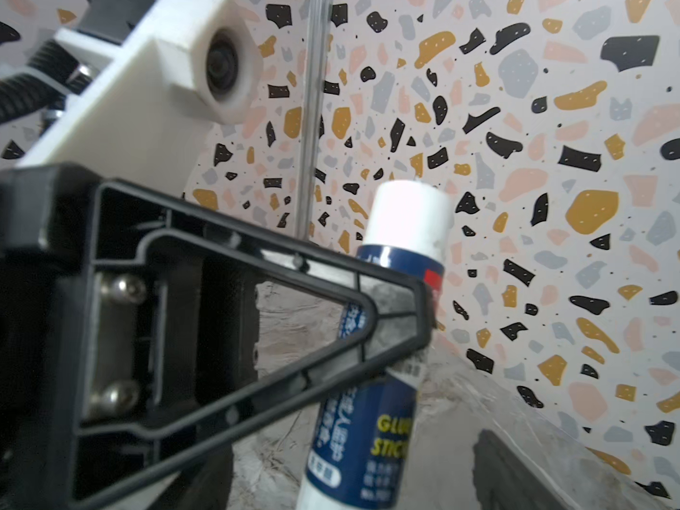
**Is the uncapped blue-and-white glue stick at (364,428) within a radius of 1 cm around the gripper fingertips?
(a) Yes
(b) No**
(b)

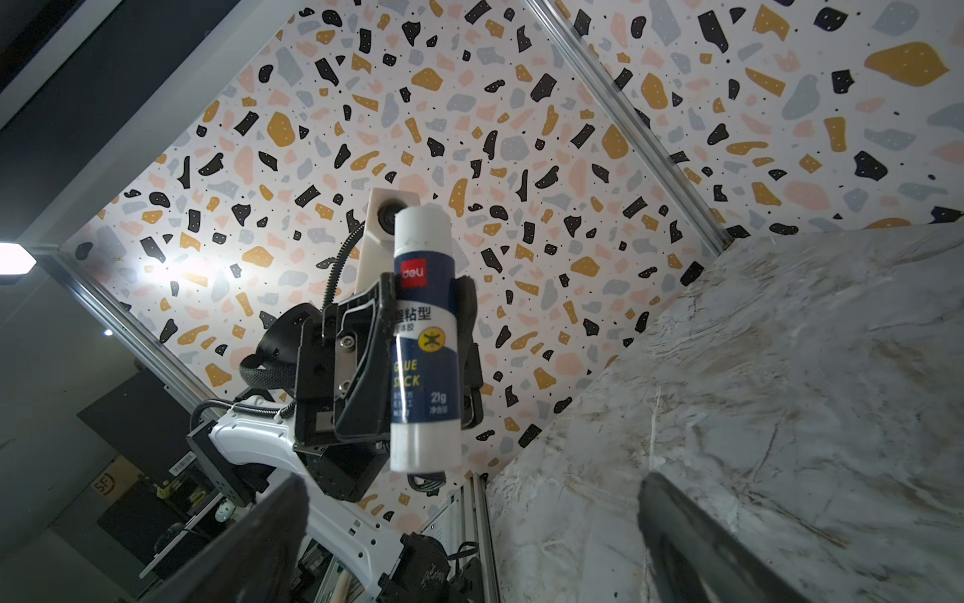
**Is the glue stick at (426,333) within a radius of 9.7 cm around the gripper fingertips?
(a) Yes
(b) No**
(a)

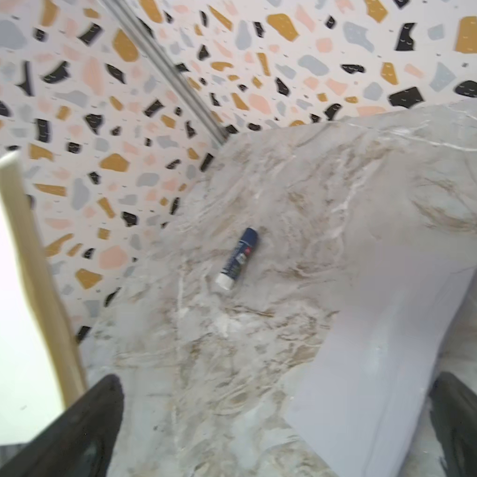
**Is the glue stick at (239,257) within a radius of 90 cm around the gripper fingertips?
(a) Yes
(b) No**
(a)

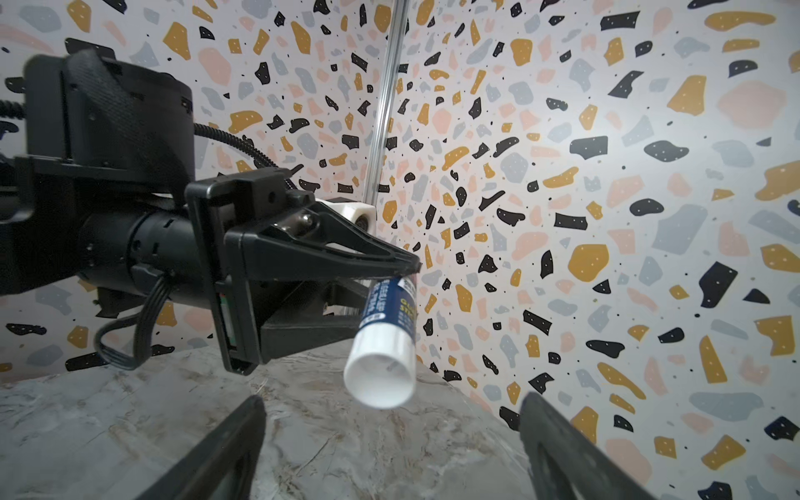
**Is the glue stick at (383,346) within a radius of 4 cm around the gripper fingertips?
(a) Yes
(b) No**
(a)

